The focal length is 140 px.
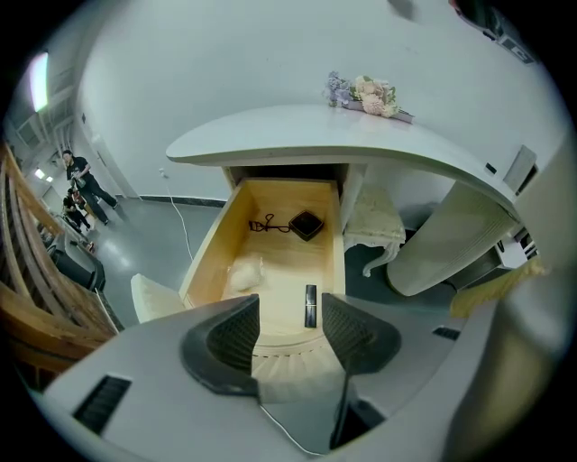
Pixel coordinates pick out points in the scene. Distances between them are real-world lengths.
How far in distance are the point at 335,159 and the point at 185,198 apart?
5.213 feet

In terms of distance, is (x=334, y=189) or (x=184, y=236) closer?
(x=334, y=189)

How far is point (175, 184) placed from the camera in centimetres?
108.0

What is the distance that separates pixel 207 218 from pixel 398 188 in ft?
4.850

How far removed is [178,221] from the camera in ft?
3.849

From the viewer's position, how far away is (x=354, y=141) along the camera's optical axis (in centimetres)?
10.7

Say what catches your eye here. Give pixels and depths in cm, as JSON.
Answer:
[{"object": "white puff", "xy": [242, 272], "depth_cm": 27.1}, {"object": "black square compact", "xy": [306, 225], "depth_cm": 32.1}, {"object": "open wooden drawer", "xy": [209, 252], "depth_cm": 20.8}]

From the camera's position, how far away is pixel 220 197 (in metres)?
1.104

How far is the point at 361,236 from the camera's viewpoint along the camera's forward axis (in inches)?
18.69

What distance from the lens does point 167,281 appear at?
2.724 feet

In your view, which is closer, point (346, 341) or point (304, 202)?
point (346, 341)

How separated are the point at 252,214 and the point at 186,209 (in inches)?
53.77

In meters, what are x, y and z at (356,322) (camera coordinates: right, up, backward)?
(0.041, -0.057, -0.070)

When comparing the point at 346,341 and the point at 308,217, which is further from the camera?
the point at 308,217

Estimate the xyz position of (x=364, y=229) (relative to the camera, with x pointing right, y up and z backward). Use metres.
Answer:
(0.281, 0.003, -0.470)

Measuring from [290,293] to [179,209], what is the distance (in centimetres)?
162.9

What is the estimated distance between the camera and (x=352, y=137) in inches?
4.49

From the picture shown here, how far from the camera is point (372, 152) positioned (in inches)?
3.99
